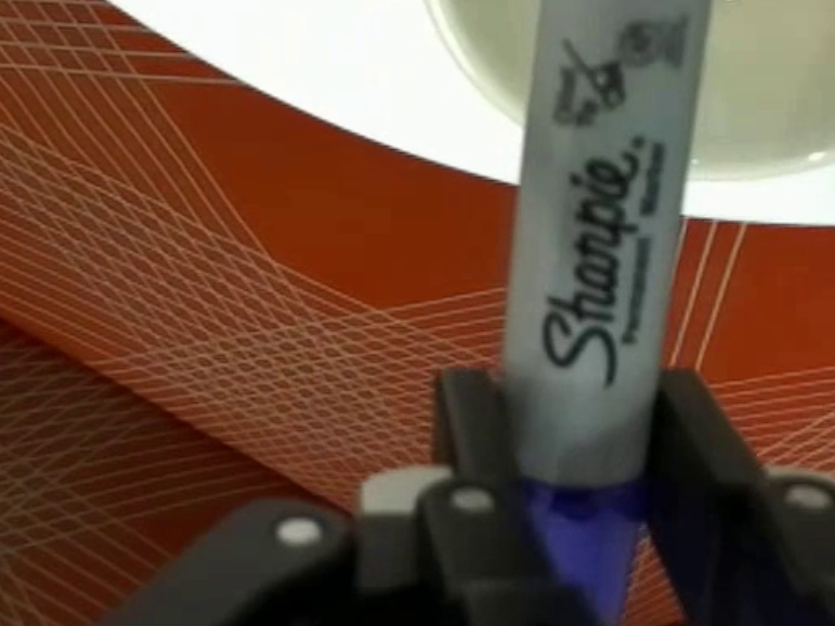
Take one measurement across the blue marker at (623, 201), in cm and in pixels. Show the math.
Actual size ≈ 2.0 cm
Opposite edges: (520, 188), (681, 209)
Size in the image = √((681 - 520)² + (209 - 188)²) = 162 px
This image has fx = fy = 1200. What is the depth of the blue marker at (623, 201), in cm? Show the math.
Distance = focal length · actual size / size in the image = 1200 · 2.0 / 162 = 14.8 cm
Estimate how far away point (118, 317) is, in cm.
81.3
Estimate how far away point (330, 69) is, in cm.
33.4
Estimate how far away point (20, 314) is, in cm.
82.5
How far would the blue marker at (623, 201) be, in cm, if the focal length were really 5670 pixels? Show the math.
Distance = focal length · actual size / size in the image = 5670 · 2.0 / 162 = 70.0 cm
